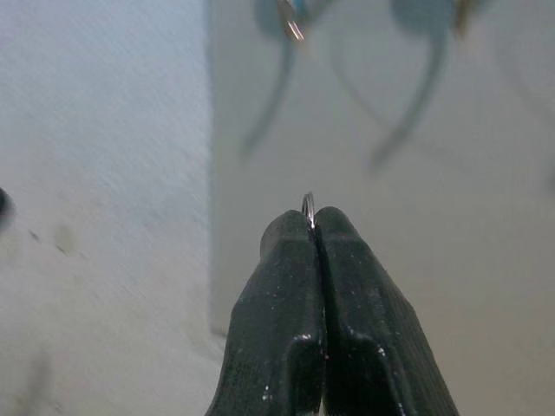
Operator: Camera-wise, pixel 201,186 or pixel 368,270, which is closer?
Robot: pixel 368,270
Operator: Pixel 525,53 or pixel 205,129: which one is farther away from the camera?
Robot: pixel 205,129
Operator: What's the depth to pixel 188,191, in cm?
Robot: 20.0
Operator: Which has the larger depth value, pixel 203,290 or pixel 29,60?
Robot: pixel 29,60
